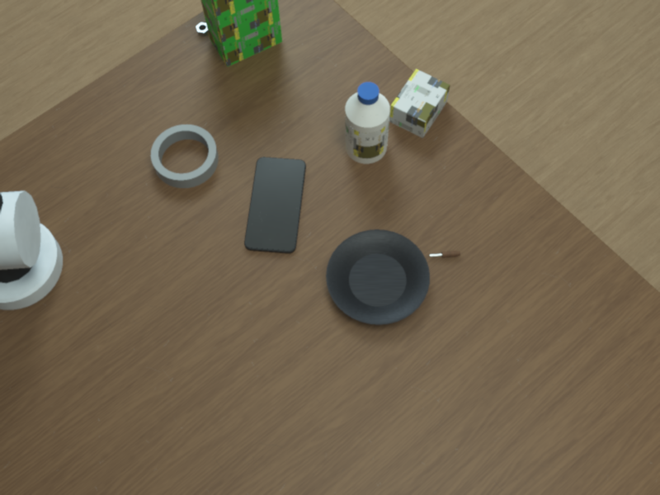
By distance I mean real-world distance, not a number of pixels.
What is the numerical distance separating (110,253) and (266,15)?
44.0cm

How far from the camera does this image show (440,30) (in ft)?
8.14

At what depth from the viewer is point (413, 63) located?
243.2cm

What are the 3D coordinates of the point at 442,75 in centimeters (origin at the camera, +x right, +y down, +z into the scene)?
(32.5, -49.7, 241.1)

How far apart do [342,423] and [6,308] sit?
19.61 inches

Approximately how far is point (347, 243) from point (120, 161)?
1.247 feet

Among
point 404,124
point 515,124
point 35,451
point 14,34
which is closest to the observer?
point 35,451

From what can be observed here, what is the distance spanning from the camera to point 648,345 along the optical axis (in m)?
1.14

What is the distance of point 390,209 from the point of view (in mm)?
1236

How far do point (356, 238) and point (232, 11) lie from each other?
393 millimetres

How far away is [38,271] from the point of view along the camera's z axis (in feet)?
3.82

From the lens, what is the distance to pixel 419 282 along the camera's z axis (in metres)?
1.17

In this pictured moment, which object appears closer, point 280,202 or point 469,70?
point 280,202

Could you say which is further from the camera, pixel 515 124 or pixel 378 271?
pixel 515 124

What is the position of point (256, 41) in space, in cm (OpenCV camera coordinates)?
(-11.7, -33.1, 134.0)

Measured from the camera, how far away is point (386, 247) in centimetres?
119.9

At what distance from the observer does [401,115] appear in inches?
50.02
